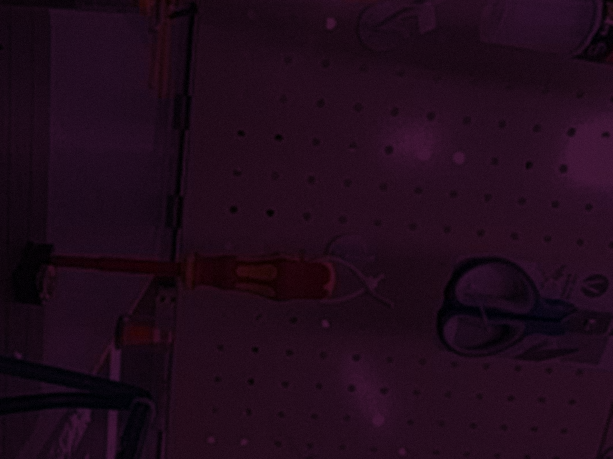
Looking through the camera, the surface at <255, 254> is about 39.8 cm away.
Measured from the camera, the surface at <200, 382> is 40.9 cm away.
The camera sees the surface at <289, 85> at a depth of 38.1 cm.
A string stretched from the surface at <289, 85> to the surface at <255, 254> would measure 13.3 cm.
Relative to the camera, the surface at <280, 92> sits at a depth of 38.1 cm.
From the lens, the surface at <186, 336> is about 40.0 cm away.
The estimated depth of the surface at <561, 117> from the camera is 42.1 cm.
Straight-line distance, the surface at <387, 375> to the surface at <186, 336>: 17.6 cm.
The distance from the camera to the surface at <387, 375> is 43.6 cm.
